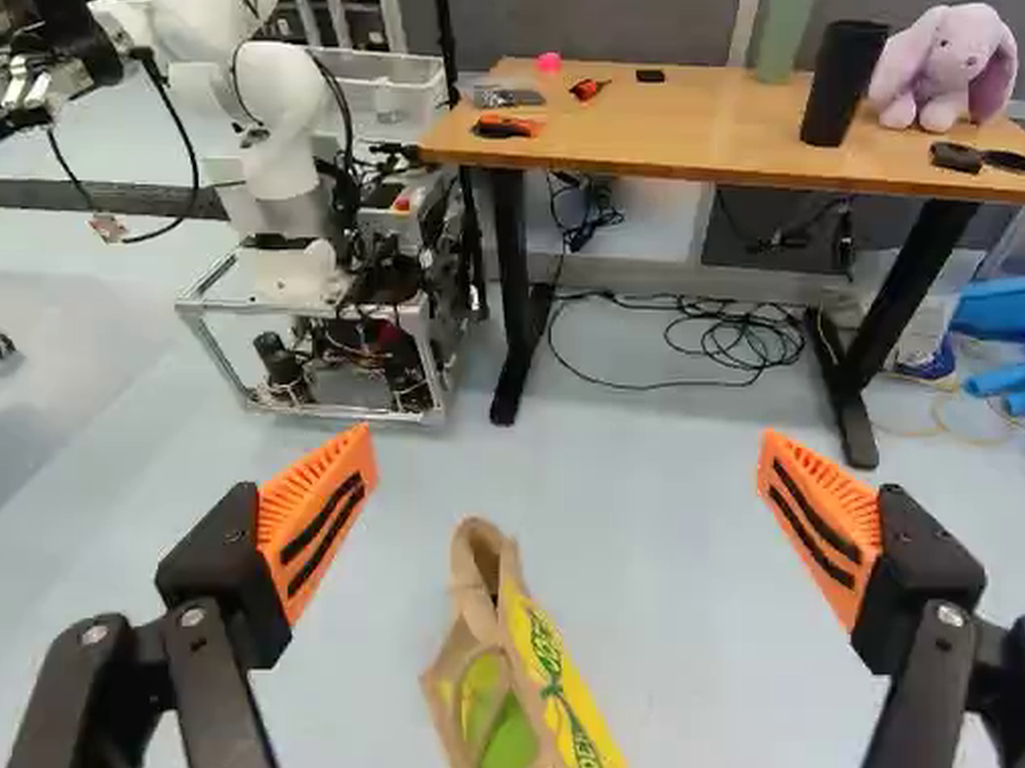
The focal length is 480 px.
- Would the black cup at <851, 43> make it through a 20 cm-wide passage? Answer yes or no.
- Yes.
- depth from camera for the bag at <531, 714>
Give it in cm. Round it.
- 57 cm.
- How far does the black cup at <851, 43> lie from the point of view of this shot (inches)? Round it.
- 27 in.
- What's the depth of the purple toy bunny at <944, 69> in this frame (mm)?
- 770 mm.
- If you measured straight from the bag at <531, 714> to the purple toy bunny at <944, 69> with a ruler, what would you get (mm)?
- 1117 mm.
